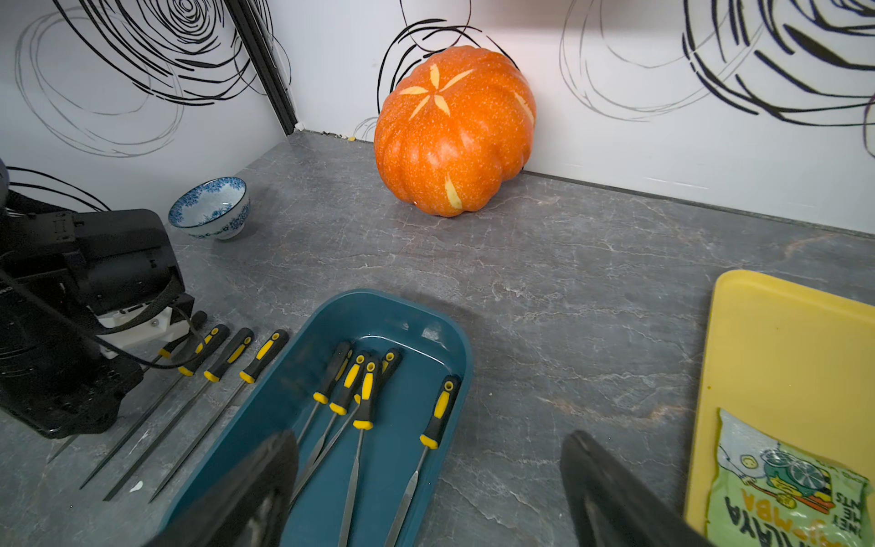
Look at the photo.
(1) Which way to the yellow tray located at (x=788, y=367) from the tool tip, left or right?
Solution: Right
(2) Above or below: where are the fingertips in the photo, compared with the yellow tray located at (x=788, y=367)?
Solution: Below
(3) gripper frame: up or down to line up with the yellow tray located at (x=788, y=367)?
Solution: Down
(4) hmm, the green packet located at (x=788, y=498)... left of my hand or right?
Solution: Right
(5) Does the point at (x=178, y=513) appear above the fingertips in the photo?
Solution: No
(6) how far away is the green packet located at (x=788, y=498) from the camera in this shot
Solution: 21.6 centimeters
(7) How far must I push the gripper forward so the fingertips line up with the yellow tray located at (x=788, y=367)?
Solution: 14.9 centimeters
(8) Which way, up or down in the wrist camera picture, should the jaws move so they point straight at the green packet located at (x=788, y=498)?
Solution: Down
